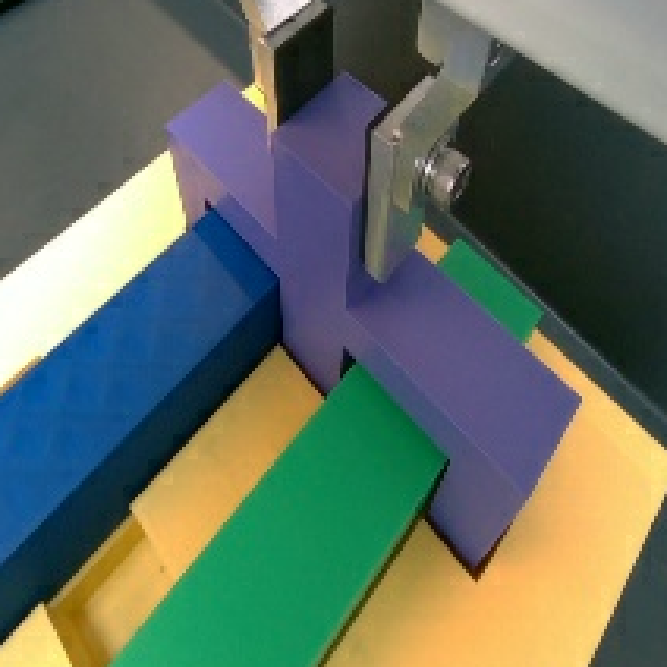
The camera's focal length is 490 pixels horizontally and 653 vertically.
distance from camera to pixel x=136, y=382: 16 cm
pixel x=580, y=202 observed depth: 25 cm
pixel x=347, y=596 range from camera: 13 cm
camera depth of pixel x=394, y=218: 13 cm
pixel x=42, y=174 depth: 29 cm
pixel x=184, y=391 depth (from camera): 16 cm
